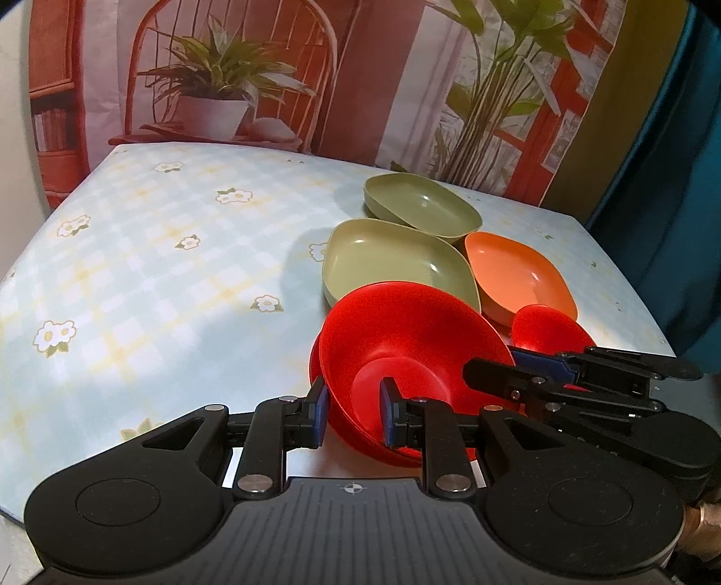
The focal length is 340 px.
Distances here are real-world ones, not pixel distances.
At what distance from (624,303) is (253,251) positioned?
58.6 cm

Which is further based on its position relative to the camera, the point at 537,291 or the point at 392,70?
the point at 392,70

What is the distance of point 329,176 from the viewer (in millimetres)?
457

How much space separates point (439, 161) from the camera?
23.27 inches

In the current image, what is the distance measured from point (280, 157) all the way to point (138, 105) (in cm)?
33.0

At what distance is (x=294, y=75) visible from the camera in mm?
461

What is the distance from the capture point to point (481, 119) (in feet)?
1.697

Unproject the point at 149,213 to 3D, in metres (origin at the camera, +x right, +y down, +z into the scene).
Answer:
(-0.229, -0.099, 0.317)

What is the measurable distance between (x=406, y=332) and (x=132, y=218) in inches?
12.35

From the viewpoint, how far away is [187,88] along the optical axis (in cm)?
45.1

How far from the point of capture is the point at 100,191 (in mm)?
325

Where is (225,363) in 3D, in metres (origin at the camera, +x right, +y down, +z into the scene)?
(-0.088, 0.043, 0.218)

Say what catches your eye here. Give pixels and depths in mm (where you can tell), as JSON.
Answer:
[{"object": "table", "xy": [157, 270], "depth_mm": 262}, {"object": "teal curtain", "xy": [667, 180]}, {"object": "pale green square plate", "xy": [396, 265], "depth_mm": 325}, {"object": "red bowl", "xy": [405, 333], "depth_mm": 212}]

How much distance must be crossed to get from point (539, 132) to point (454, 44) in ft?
0.795

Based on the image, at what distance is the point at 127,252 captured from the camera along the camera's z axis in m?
0.267

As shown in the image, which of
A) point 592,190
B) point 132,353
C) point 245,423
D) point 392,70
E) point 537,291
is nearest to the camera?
point 245,423

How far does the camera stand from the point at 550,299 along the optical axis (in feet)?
1.162
